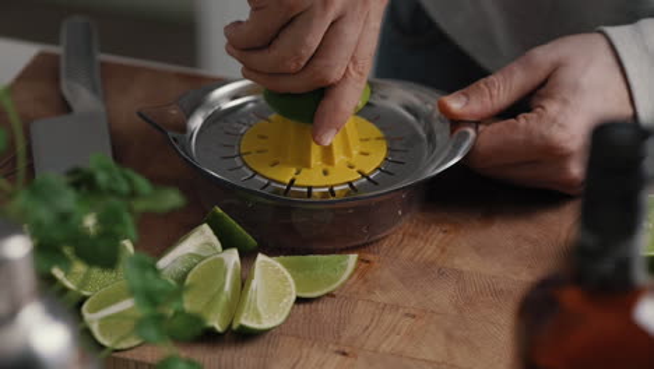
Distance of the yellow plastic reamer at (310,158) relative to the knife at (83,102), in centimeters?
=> approximately 17.7 centimeters
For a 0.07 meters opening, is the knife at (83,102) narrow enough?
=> yes
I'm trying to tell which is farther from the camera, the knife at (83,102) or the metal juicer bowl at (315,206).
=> the knife
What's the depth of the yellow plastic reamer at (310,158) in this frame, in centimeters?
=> approximately 82.2 centimeters
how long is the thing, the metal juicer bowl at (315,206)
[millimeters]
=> approximately 184 millimeters
